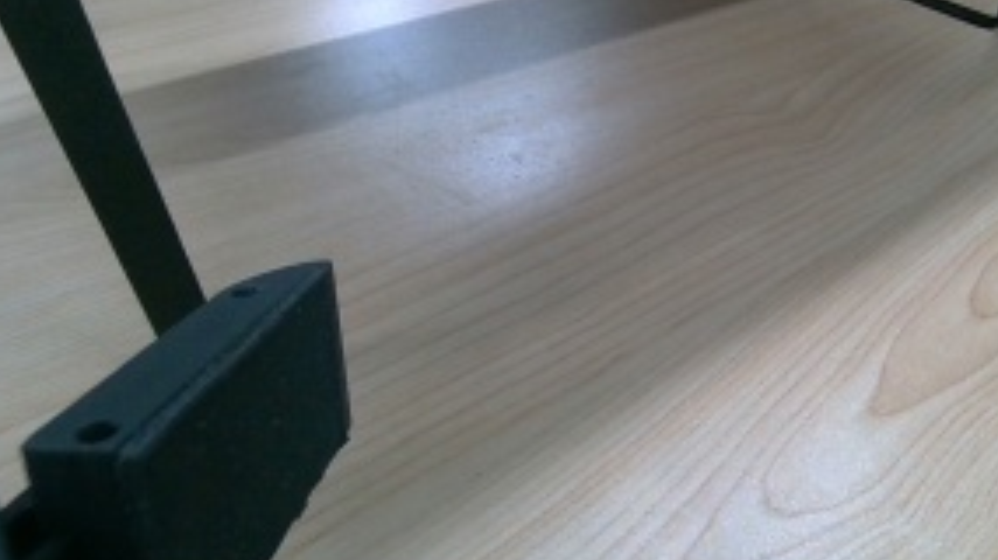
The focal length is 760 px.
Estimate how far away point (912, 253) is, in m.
0.19
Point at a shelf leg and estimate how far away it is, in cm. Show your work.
Pixel: (64, 68)
Edge pixels: (28, 78), (97, 44)
Size in the image = sqrt((97 - 28)^2 + (78 - 44)^2) = 77 px
Actual size: about 1.0 cm
Depth = focal length * actual size / size in the image = 760 * 1.0 / 77 = 9.9 cm
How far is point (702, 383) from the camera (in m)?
0.15
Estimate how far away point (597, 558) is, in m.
0.12
